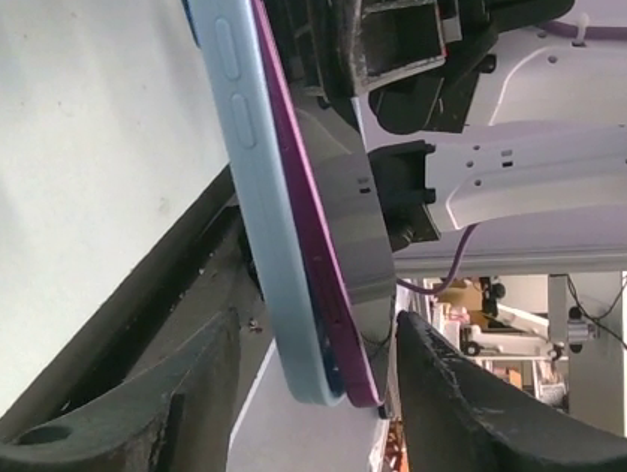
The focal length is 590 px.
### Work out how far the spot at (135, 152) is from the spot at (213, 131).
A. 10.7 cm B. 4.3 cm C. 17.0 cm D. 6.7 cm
A.

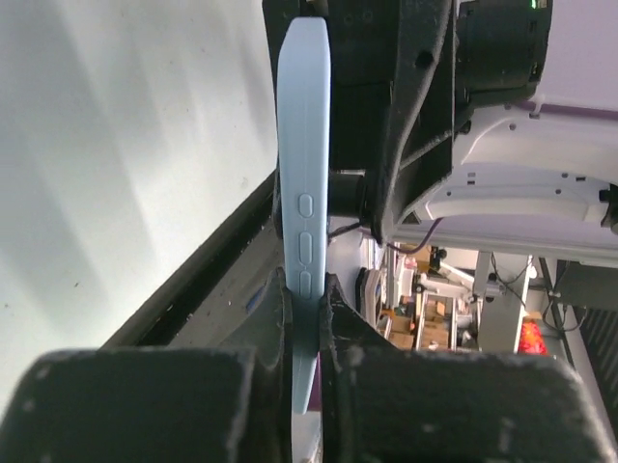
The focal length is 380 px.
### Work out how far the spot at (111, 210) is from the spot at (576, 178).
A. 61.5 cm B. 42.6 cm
B.

